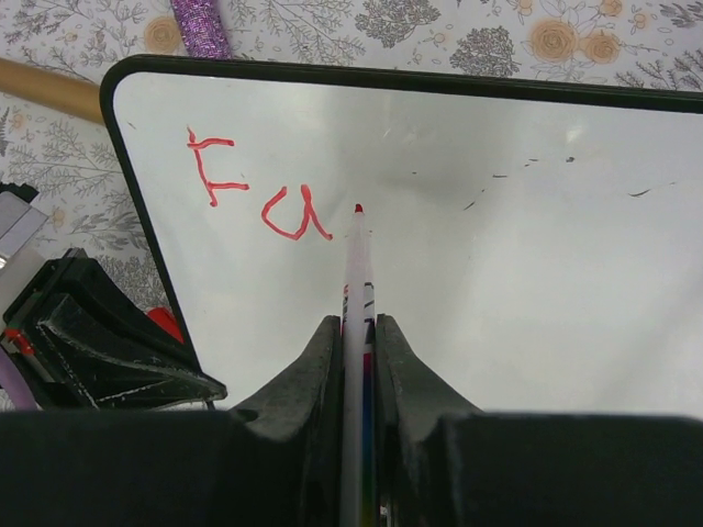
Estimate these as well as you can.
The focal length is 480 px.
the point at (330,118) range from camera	18.7 centimeters
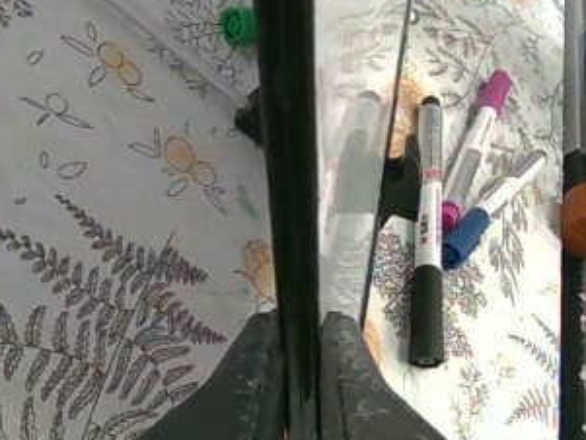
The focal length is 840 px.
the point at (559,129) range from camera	49.9 centimeters
